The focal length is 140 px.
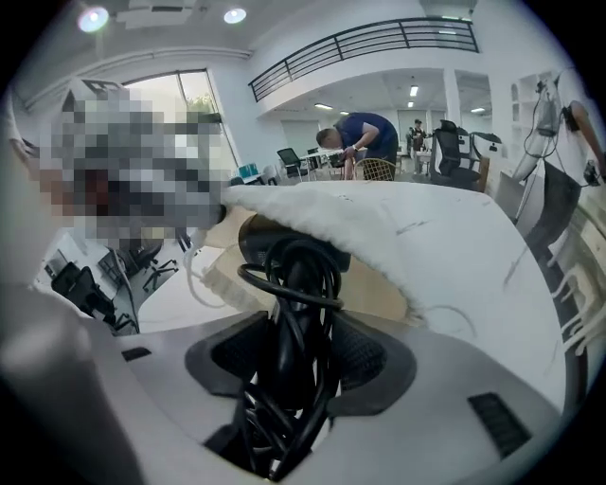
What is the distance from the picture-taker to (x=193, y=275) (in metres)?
0.267

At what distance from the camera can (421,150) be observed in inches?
93.08

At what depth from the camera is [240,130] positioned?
371.3 cm

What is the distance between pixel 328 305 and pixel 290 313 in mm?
26

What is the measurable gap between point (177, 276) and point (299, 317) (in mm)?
352

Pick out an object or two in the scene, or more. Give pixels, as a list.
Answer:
- black cord (284, 417)
- cloth bag (370, 227)
- hair dryer (291, 271)

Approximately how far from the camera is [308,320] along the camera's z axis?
8.9 cm

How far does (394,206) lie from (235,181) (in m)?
1.301

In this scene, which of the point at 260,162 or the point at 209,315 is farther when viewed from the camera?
the point at 260,162

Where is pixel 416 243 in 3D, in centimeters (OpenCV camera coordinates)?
(18.5, 0.6, 19.4)

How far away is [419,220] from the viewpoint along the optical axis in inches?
9.22

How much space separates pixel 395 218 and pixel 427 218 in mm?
70

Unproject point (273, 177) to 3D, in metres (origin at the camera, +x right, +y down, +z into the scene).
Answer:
(-0.383, -0.859, 1.855)

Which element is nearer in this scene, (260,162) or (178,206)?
(178,206)

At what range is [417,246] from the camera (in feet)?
0.620

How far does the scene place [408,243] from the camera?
0.198 m

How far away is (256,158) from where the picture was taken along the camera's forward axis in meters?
4.468

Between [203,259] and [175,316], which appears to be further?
[203,259]
